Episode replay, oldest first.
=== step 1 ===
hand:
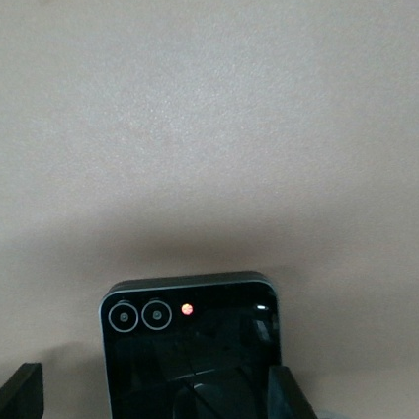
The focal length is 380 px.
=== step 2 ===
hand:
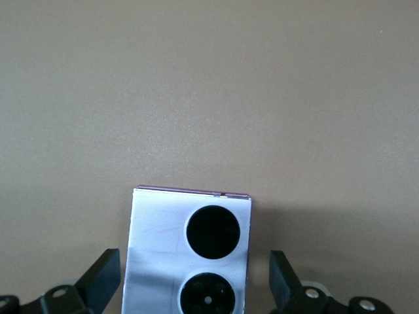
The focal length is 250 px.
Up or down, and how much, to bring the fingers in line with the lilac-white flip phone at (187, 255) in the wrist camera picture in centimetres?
1.4 cm up

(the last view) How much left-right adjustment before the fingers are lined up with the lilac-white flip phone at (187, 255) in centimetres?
0.3 cm to the left

